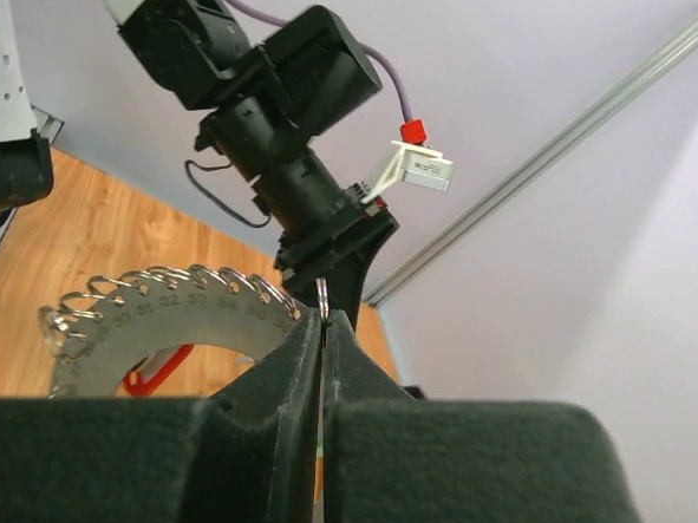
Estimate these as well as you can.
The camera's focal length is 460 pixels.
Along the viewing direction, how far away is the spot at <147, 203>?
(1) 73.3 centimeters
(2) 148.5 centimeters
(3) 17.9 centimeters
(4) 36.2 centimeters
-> 1
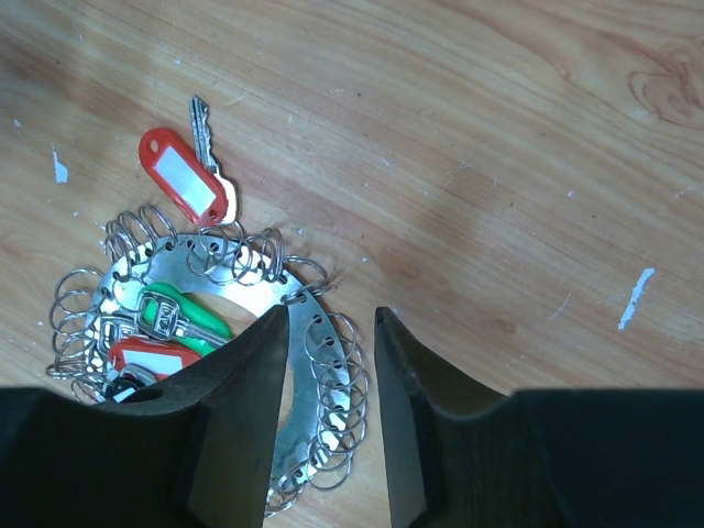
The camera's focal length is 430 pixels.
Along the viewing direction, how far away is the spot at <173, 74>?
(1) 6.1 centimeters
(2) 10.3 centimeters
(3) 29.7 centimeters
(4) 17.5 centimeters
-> 4
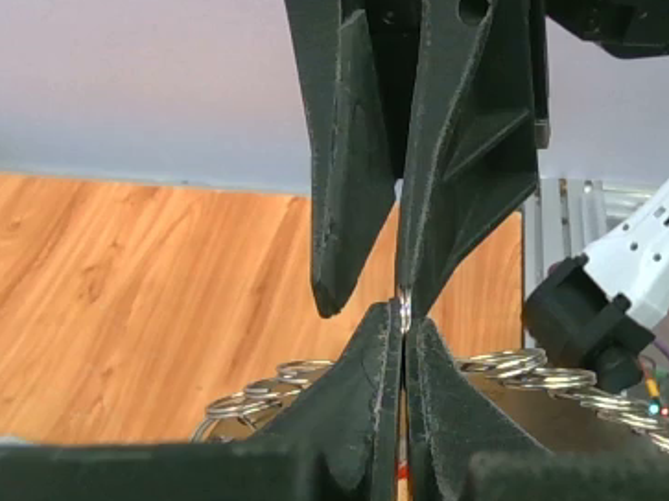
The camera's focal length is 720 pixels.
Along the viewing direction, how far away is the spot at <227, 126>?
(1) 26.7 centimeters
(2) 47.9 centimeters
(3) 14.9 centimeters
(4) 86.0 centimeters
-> 4
